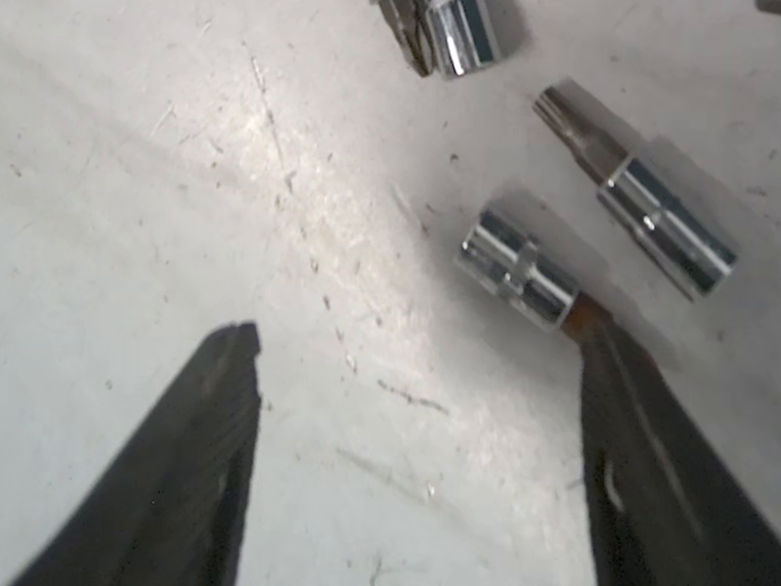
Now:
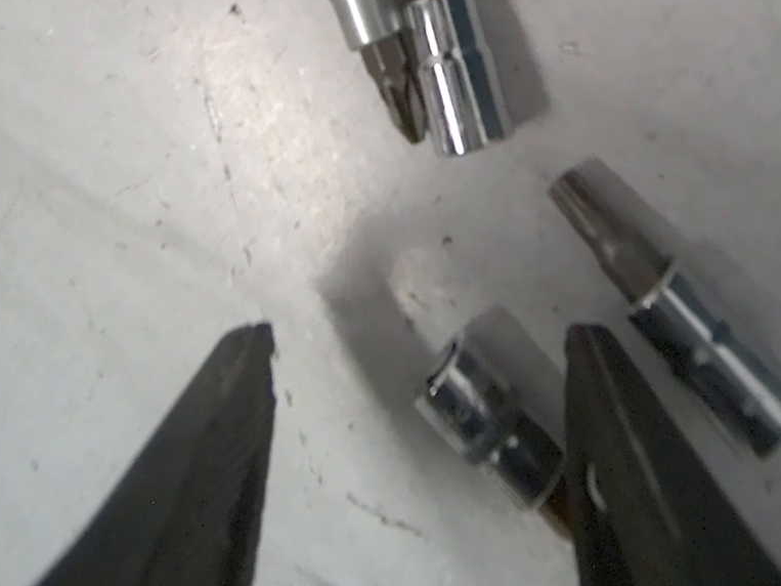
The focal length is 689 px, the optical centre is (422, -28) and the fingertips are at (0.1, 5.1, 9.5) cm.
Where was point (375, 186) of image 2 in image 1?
[393, 118]
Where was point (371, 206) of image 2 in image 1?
[390, 135]
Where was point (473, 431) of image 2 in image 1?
[500, 274]
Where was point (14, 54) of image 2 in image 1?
[89, 33]
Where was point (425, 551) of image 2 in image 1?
[445, 422]
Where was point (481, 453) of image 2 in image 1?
[509, 290]
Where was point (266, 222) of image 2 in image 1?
[304, 156]
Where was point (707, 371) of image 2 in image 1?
[659, 232]
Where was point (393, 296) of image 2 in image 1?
[411, 208]
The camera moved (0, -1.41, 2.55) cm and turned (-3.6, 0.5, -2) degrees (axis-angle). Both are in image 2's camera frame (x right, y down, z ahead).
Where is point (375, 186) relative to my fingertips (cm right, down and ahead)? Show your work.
In image 1: (393, 118)
Lens distortion: small
Corrected for the turn = (393, 118) rotated by (3.6, -0.5, 2) degrees = (383, 72)
Shift in y = 72 - 186 = -114 px
Pixels from centre = 72 - (-28) = 100 px
Depth = (focal length * move down - pixels from centre * move ahead) / shift = (689 * (-1.41) - 100 * 2.55) / (-114) = (-971.49 - 255) / (-114) = -1226.49 / (-114) = 10.8 cm
Right of the camera ≈ -0.7 cm
Down from the camera ≈ 3.1 cm
Offset = (right, down, depth) - fingertips = (-0.7, 3.1, 10.8) - (0.1, 5.1, 9.5) = (-0.8, -2.0, 1.3) cm
Is that point where the fingertips would close? no
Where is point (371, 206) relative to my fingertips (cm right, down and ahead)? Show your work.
In image 1: (390, 135)
Lens distortion: small
Corrected for the turn = (390, 135) rotated by (3.6, -0.5, 2) degrees = (380, 89)
Shift in y = 89 - 206 = -117 px
Pixels from centre = 89 - (-28) = 117 px
Depth = (focal length * move down - pixels from centre * move ahead) / shift = (689 * (-1.41) - 117 * 2.55) / (-117) = (-971.49 - 298.35) / (-117) = -1269.84 / (-117) = 10.9 cm
Right of the camera ≈ -0.8 cm
Down from the camera ≈ 3.4 cm
Offset = (right, down, depth) - fingertips = (-0.8, 3.4, 10.9) - (0.1, 5.1, 9.5) = (-0.9, -1.7, 1.4) cm
Is that point where the fingertips would close? no
